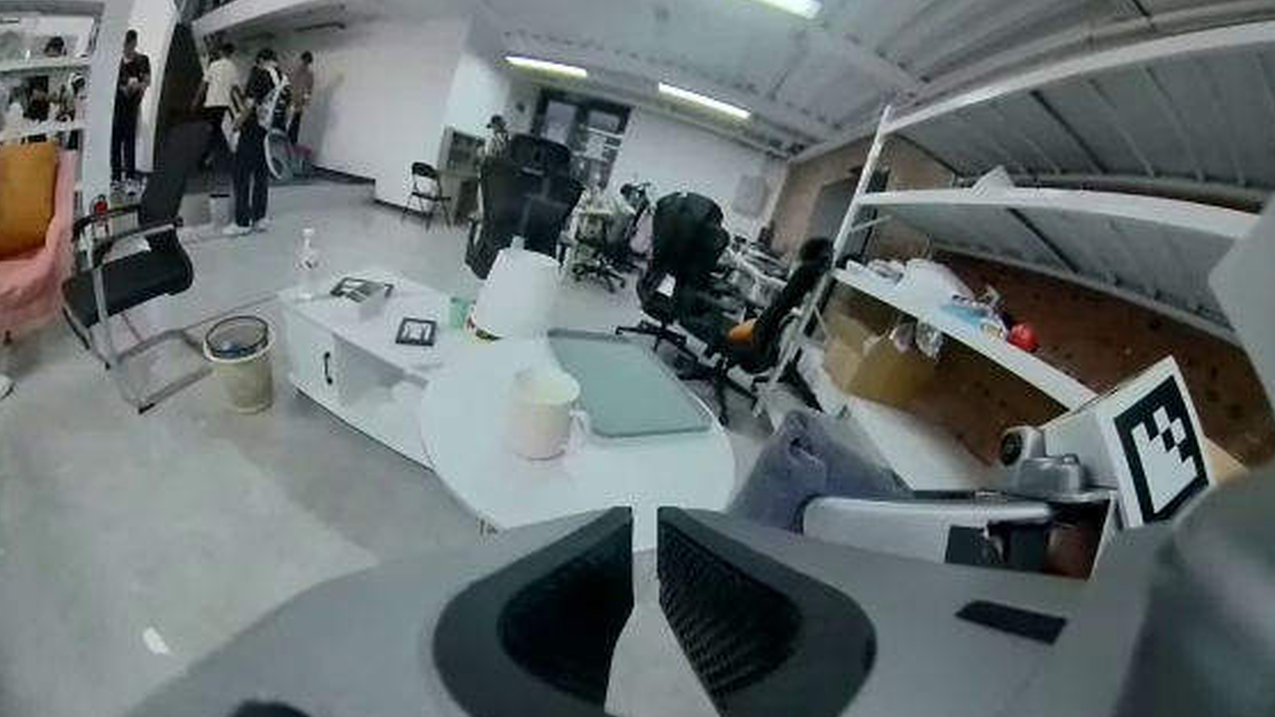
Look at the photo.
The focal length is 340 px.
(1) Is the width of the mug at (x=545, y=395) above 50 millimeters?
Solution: Yes
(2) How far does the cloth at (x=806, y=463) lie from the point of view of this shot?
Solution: Approximately 14.2 centimeters.
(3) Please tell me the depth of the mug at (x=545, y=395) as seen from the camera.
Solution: The mug at (x=545, y=395) sits about 39.2 centimeters away.
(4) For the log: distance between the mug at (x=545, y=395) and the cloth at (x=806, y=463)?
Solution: Roughly 31.1 centimeters in a straight line.
